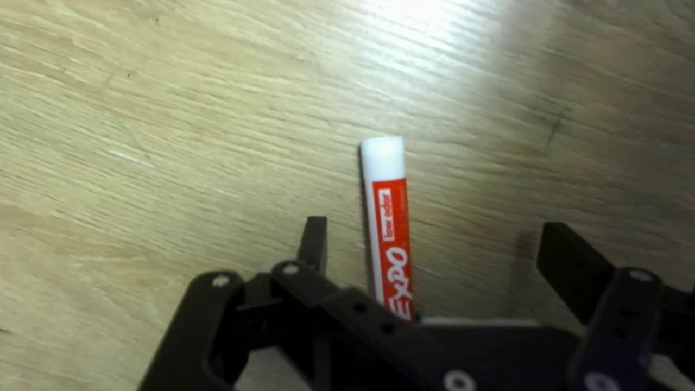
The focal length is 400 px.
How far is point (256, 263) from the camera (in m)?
0.187
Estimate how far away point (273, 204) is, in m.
0.183
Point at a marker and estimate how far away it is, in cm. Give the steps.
Position in the image: (382, 150)
Edges: (369, 230), (408, 228)
Size in the image = sqrt((408 - 369)^2 + (230 - 228)^2) = 39 px
Actual size: about 1.7 cm
Distance from the camera = focal length * actual size / size in the image = 400 * 1.7 / 39 = 17.4 cm
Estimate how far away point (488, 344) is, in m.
0.089
